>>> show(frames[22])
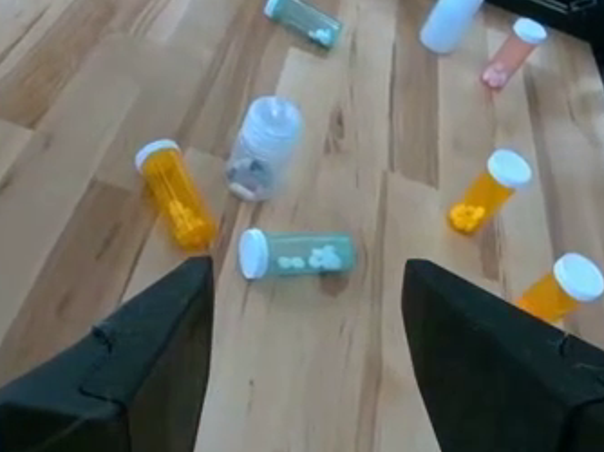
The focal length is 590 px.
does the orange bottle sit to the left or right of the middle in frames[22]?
left
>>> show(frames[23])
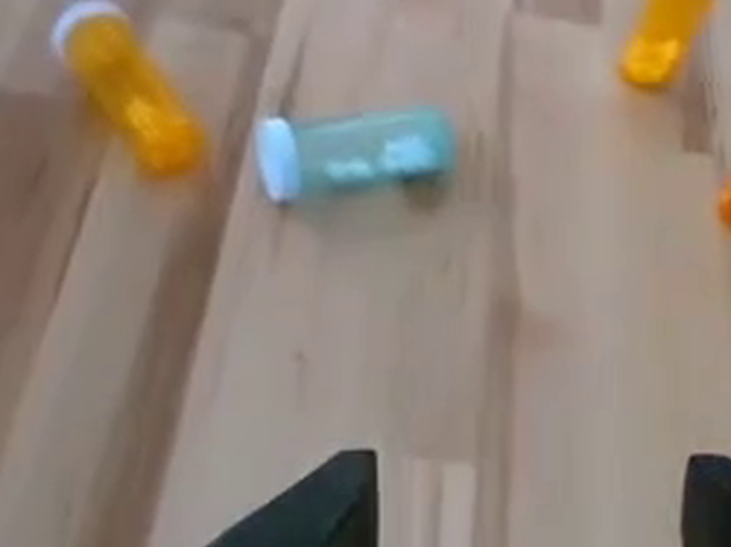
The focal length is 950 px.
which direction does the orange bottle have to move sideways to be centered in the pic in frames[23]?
right
